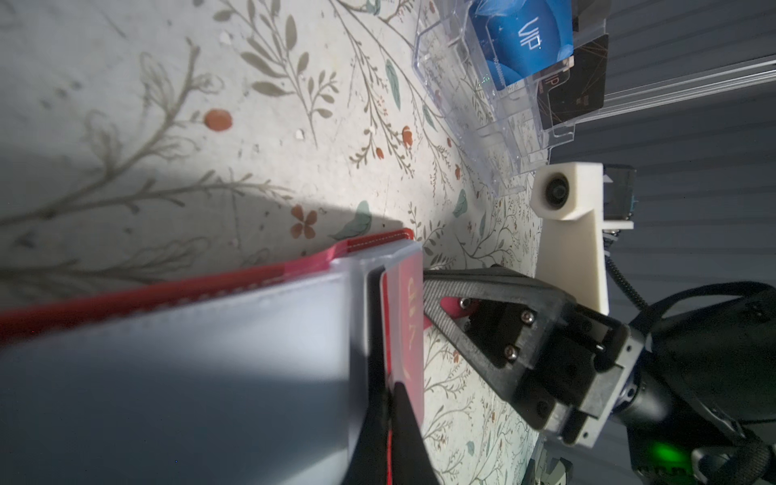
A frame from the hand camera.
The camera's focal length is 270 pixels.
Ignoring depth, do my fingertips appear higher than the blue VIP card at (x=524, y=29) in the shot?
no

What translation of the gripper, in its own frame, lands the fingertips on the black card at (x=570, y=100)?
17.0 cm right; 8.5 cm up; 22.1 cm forward

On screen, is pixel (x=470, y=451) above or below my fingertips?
below

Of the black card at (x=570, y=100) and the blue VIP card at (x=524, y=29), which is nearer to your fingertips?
blue VIP card

